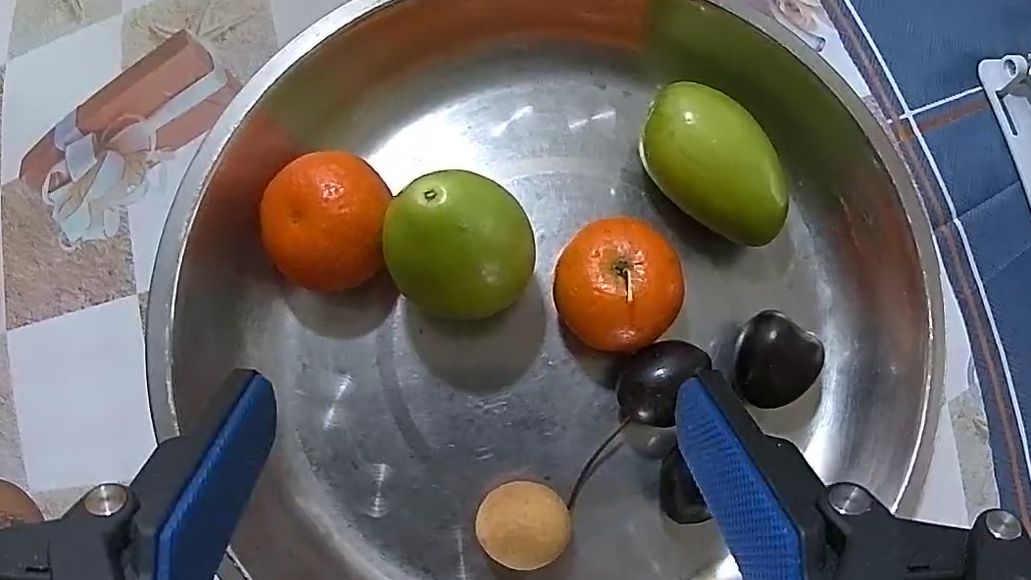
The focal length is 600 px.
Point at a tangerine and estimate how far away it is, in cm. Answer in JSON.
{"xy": [618, 285], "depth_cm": 14.9}
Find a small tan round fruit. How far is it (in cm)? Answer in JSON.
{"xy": [520, 523], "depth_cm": 13.9}
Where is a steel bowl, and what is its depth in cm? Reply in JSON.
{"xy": [520, 68], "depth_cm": 19.4}
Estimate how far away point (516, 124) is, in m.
0.192
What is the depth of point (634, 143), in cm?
19.1
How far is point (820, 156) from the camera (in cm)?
17.3
